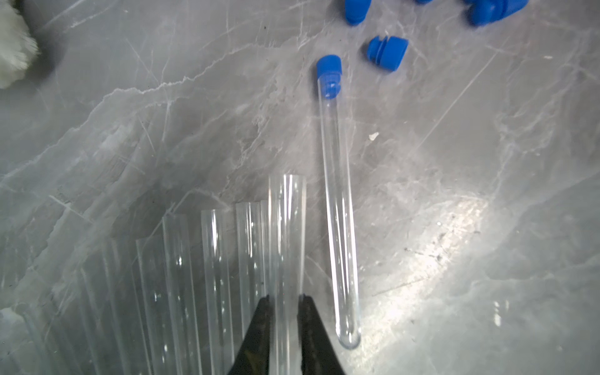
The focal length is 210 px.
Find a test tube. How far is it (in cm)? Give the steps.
Position in the image: (340, 216)
Edges: (326, 203), (351, 201)
Size in pixels = √((351 - 326)² + (203 - 201)²) = 25 px
Actual size ≈ 1.5 cm
Distance = focal length · actual size / size in pixels = 210 · 1.5 / 25 = 12.6 cm
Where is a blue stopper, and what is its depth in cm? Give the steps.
Position in the image: (386, 51)
Edges: (369, 44), (403, 56)
Size in pixels = √((403 - 369)² + (56 - 44)²) = 36 px
Actual size ≈ 2.1 cm
Distance = focal length · actual size / size in pixels = 210 · 2.1 / 36 = 12.2 cm
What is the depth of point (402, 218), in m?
0.12
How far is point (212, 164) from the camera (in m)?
0.15
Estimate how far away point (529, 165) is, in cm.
11.5
